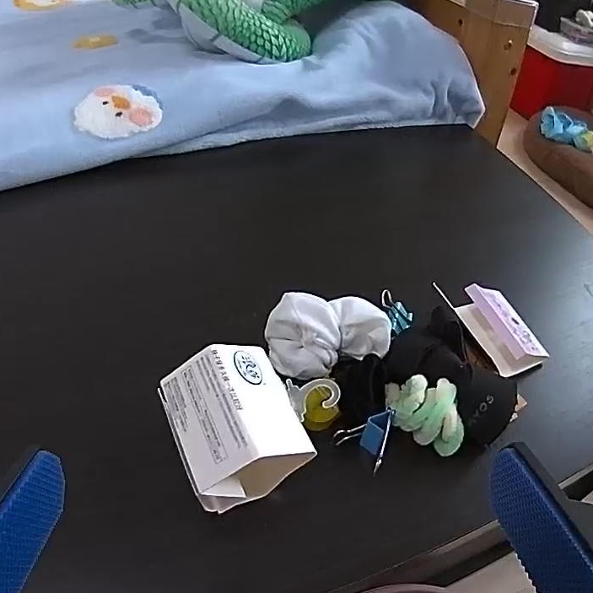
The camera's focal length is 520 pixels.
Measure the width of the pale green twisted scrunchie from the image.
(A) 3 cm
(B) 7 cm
A
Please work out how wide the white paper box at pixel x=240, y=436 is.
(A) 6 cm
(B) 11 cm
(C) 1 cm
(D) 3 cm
A
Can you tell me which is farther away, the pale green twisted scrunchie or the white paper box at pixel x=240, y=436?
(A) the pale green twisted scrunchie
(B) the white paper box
A
